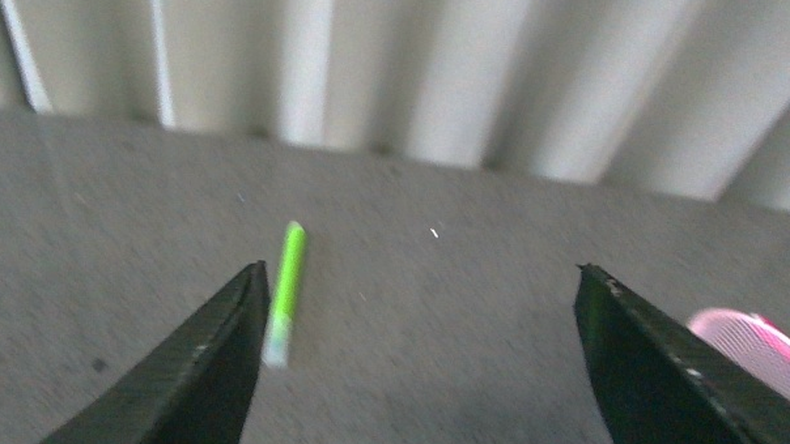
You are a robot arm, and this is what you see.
Relative to the gripper, where exactly is the lime-green marker: left/right, above/below, ahead/behind? I need it in centimeters. 8.0 cm to the left, 24.1 cm down and 21.9 cm forward
